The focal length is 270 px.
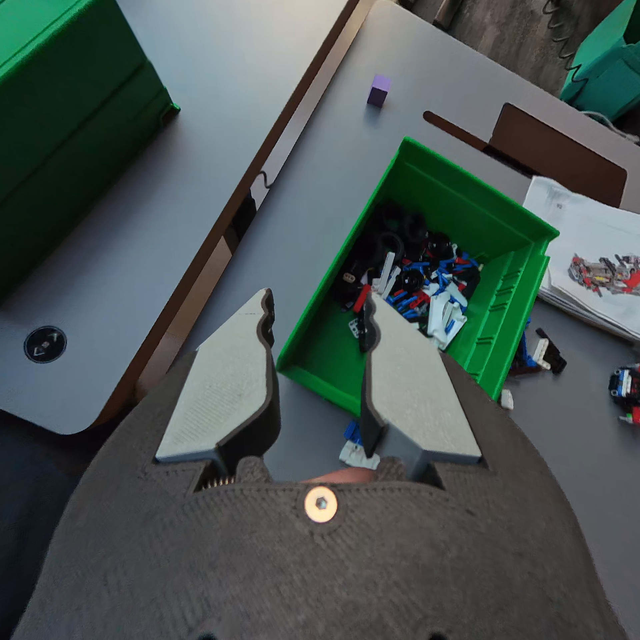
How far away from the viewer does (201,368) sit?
0.280 feet

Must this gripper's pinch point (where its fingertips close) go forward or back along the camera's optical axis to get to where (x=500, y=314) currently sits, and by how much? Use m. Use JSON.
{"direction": "forward", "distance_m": 0.167}

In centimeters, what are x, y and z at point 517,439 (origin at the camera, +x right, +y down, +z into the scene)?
(4.8, 2.9, 6.6)

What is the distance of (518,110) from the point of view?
459 millimetres

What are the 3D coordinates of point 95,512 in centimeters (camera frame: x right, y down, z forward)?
(-4.3, 3.7, 5.2)

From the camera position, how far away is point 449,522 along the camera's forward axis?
0.156ft

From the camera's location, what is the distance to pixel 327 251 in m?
0.374

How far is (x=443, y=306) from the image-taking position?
0.366 meters

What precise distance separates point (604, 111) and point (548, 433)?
6.091 ft

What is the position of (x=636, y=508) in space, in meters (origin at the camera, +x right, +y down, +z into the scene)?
(0.453, 0.270, 0.385)

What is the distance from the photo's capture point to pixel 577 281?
0.408 meters

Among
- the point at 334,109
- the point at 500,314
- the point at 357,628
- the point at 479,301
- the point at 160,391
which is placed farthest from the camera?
the point at 334,109

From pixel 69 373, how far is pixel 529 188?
2.171 feet

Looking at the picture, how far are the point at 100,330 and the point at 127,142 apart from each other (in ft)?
0.640

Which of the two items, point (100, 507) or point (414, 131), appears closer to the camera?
point (100, 507)

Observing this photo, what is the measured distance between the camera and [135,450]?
62mm

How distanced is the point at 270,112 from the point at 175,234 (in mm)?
189

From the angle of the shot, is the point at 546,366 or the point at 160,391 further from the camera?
the point at 546,366

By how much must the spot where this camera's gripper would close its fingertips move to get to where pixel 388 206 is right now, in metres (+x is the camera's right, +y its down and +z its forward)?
(0.097, -0.145, 0.223)

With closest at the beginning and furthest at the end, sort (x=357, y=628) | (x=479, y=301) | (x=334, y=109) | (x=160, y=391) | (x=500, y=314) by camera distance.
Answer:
(x=357, y=628) → (x=160, y=391) → (x=500, y=314) → (x=479, y=301) → (x=334, y=109)

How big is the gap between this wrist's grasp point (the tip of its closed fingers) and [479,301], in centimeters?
30.5

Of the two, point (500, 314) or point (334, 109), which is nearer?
point (500, 314)

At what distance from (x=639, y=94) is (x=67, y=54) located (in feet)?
6.854

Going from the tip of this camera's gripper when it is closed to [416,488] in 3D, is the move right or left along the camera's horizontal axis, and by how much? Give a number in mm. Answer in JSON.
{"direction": "right", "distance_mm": 19}

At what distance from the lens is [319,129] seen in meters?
0.398

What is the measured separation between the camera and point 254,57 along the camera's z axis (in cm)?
33.4

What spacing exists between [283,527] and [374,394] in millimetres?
40
